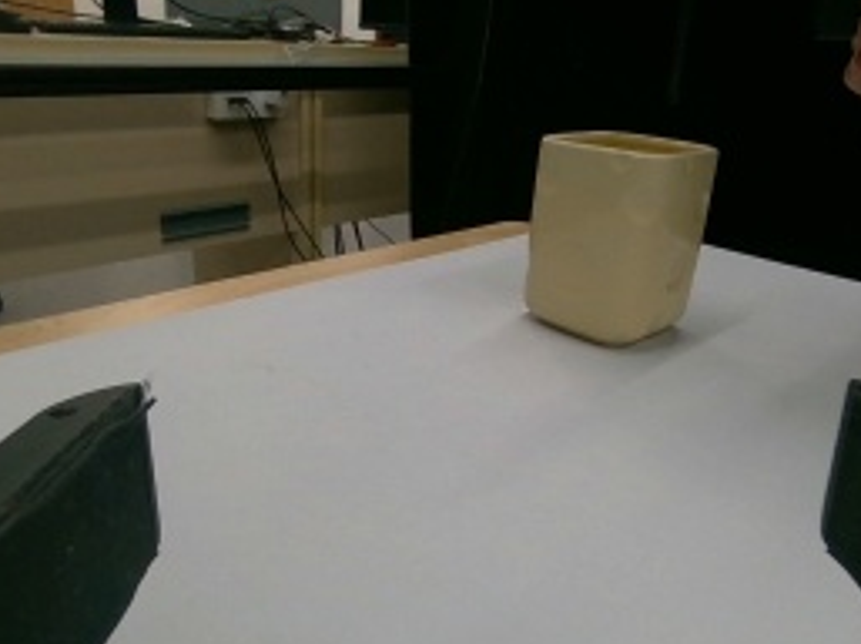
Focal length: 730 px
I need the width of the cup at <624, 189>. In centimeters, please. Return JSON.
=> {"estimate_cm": 9.6}
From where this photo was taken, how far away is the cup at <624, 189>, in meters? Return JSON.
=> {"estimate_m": 0.380}
